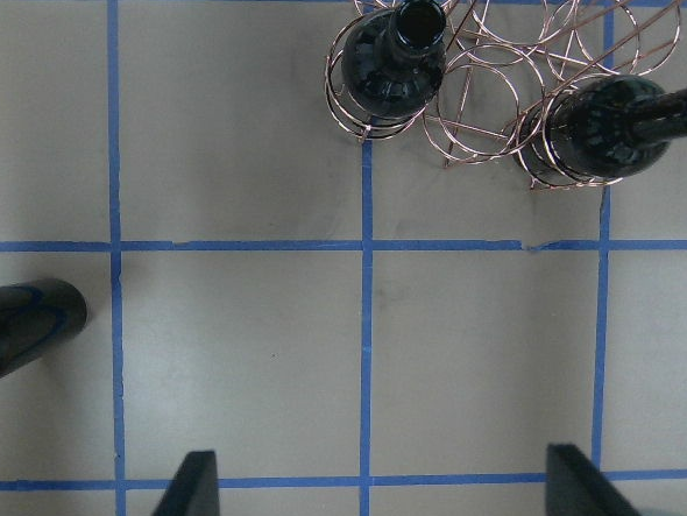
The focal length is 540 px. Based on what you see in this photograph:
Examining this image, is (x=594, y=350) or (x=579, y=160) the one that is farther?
(x=594, y=350)

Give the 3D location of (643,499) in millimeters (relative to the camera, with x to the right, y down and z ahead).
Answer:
(313, 252, 559)

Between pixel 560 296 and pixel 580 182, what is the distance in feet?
0.505

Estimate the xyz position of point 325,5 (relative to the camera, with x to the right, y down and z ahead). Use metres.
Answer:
(-0.017, -0.241, 0.512)

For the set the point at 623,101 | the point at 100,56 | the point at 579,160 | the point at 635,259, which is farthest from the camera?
the point at 635,259

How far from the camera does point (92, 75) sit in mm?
508

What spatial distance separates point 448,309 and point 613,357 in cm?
17.6

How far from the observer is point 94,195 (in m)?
0.517

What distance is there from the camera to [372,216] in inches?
20.77

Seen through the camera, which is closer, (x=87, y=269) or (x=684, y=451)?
(x=87, y=269)

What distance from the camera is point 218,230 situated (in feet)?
1.716

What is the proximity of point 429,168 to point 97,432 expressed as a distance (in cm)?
41.9

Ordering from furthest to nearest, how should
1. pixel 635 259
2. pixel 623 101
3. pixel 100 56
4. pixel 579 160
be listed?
pixel 635 259 > pixel 100 56 > pixel 579 160 > pixel 623 101

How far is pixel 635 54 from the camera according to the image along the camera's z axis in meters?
0.528

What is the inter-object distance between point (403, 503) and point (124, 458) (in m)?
0.284

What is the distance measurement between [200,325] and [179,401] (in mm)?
79

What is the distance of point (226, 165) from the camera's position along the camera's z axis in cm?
51.9

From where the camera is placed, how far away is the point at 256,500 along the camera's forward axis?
21.39 inches

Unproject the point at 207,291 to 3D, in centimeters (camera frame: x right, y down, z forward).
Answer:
(-13.3, 3.3, 52.7)

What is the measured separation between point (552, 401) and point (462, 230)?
0.198 metres

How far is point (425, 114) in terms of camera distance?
52.0cm

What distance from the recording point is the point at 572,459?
133 mm
